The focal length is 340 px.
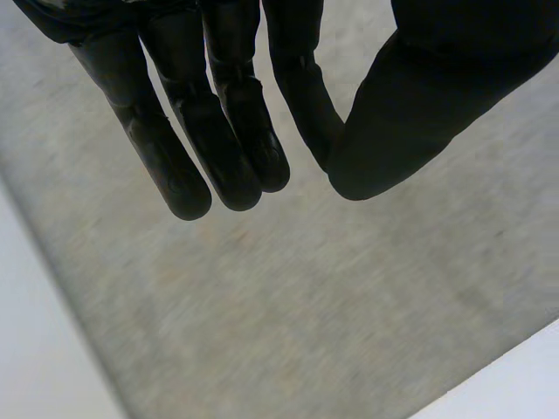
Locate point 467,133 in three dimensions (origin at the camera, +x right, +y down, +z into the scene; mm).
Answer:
(334, -140, 607)

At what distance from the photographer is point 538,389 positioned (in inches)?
18.45

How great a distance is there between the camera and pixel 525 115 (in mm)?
610

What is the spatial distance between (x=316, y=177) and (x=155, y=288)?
339 millimetres

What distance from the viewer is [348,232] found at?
0.594m

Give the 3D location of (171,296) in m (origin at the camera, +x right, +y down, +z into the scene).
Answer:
(-0.186, 0.144, 0.586)

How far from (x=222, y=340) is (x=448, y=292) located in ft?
1.288

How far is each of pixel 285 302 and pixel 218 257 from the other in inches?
5.38

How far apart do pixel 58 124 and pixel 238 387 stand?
0.561 metres

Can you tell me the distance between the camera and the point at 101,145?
2.003 feet

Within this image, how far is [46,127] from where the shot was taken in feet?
2.008

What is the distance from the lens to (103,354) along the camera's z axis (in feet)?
1.891

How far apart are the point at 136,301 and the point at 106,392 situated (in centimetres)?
15.4

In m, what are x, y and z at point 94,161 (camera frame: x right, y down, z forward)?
(-0.331, -0.092, 0.608)

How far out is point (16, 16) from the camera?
63.1cm

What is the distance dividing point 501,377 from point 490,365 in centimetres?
3.6

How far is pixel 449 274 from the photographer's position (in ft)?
1.915

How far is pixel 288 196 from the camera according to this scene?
1.975ft
